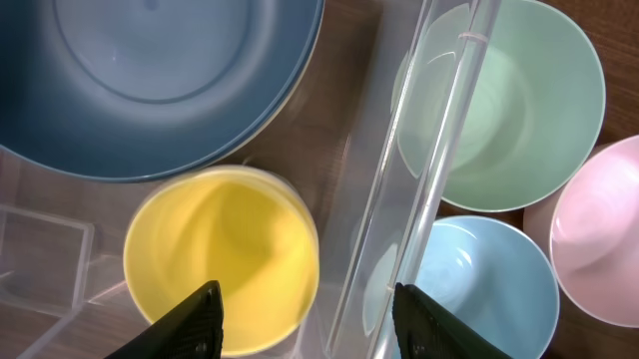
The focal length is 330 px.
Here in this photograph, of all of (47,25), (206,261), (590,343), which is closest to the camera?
(206,261)

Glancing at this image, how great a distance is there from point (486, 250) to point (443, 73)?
0.17 meters

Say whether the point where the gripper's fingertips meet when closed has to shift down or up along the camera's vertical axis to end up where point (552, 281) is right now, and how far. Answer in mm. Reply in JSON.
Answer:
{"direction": "down", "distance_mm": 28}

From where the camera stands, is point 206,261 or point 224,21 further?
point 224,21

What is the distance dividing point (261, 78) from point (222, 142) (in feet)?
0.14

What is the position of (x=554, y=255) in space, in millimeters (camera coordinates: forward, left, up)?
(239, -178, -58)

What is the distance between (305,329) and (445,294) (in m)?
0.11

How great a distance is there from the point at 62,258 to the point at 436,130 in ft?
0.90

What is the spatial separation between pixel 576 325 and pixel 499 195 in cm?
13.8

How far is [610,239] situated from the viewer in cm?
23.7

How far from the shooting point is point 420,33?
13.0cm

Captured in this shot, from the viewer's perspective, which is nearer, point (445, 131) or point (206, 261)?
point (445, 131)

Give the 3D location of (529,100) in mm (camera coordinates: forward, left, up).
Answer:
(219, -145, 53)

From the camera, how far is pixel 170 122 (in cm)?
19.2

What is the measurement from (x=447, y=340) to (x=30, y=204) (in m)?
0.29

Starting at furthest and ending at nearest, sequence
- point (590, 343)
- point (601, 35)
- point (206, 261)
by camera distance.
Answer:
point (590, 343)
point (601, 35)
point (206, 261)

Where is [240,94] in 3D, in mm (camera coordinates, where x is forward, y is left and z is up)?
(182, 43, 47)

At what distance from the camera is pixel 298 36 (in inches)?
6.15

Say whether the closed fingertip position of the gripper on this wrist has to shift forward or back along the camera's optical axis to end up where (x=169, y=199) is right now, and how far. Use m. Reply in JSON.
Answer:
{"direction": "forward", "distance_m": 0.037}

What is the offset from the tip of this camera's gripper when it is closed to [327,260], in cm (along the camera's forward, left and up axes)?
(14.5, -0.9, -2.6)

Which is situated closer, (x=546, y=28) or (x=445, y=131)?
(x=445, y=131)

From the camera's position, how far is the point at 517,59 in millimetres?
212

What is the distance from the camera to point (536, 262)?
19.8 cm

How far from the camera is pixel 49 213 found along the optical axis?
234 mm

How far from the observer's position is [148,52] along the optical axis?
194 mm

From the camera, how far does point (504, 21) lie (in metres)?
0.19

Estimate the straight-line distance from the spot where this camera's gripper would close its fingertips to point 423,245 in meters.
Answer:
0.04
